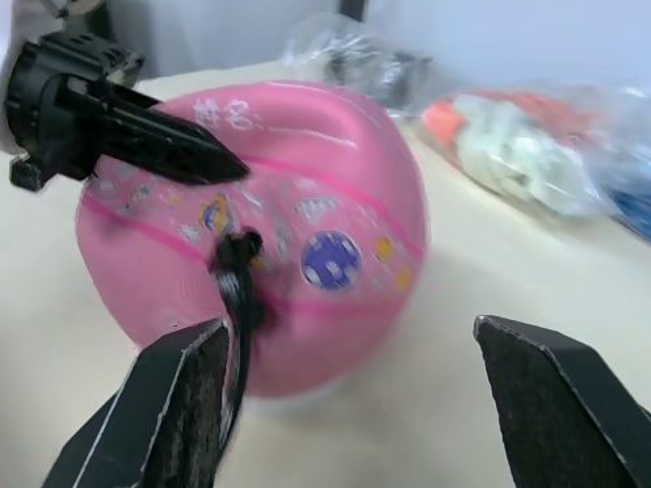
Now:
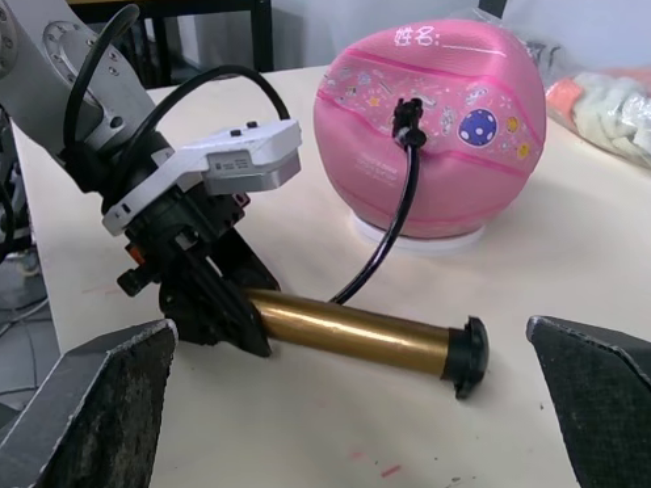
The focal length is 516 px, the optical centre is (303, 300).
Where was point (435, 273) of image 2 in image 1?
[296, 444]
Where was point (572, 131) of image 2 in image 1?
[454, 165]
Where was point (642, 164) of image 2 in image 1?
[537, 213]
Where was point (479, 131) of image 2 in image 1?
[333, 267]
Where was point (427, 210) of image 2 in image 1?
[270, 378]
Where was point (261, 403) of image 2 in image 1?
out of view
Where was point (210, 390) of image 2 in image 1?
out of view
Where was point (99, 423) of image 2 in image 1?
on the gripper
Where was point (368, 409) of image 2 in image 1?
out of view
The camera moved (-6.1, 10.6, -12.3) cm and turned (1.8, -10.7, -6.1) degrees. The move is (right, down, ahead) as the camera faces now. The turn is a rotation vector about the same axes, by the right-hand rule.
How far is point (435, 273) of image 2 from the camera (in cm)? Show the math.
Same point in image 1: (296, 444)
Lens distortion: small
Without the rotation = (296, 444) rotated by (-1.8, 10.7, 6.1) degrees = (377, 467)
Shift in y = 467 − 273 = 194 px
Pixels from centre = 467 − 300 = 167 px
Depth = (focal length × move down − pixels from centre × move ahead) / shift = (516 × 10.6 − 167 × (-12.3)) / 194 = (5469.6 − (-2054.1)) / 194 = 7523.7 / 194 = 38.8 cm
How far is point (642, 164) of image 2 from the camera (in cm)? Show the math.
Same point in image 1: (537, 213)
Lens distortion: too large to triangulate
Estimated depth ≈ 54.7 cm
